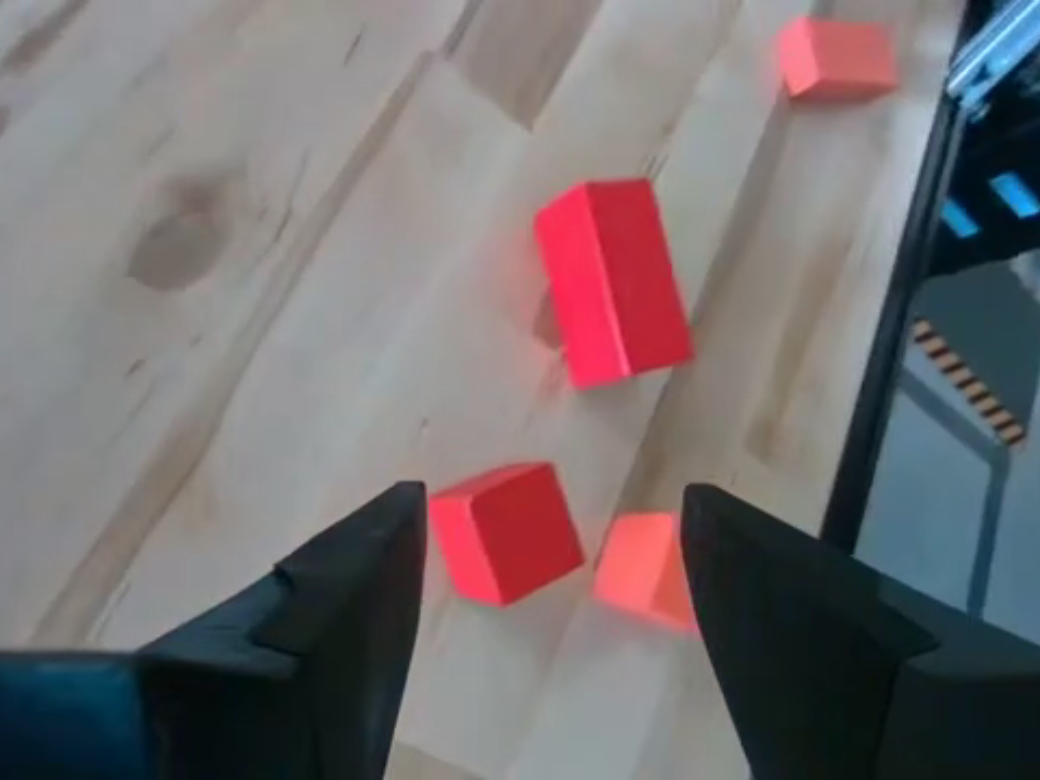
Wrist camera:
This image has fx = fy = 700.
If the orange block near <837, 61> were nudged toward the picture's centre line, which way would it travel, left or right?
Left

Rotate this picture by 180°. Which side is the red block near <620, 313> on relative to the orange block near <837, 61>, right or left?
Right

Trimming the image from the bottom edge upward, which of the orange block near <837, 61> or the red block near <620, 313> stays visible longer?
The orange block

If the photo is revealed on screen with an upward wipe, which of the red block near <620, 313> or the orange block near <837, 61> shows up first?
The red block

